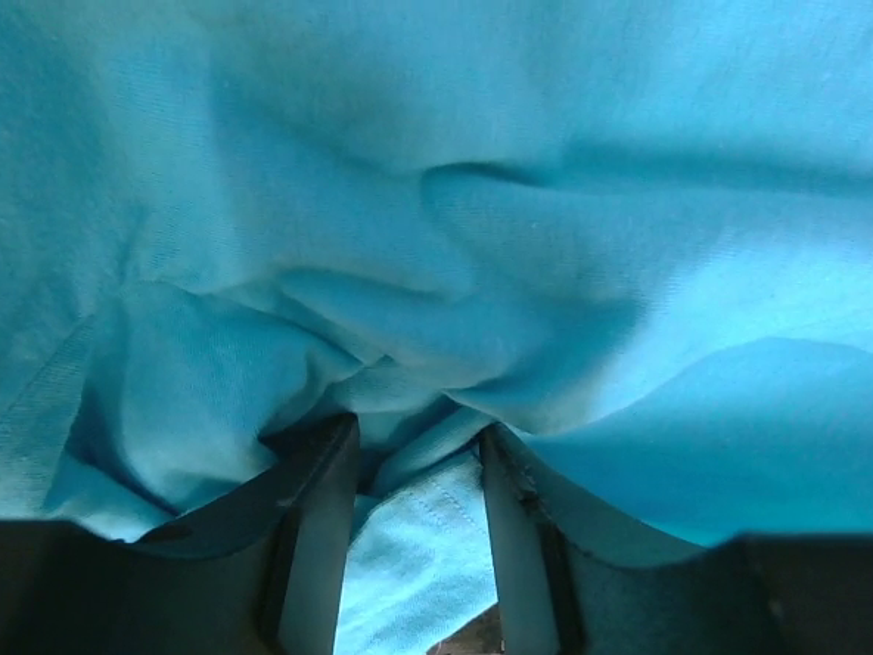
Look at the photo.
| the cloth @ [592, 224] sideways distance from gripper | Right 1.2 in. |
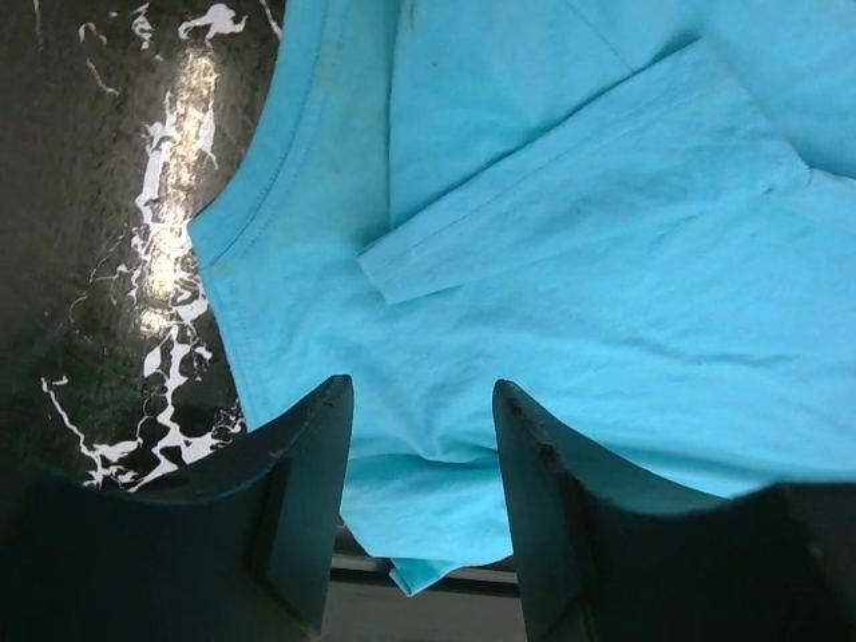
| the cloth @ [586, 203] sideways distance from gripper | Right 2.8 in. |
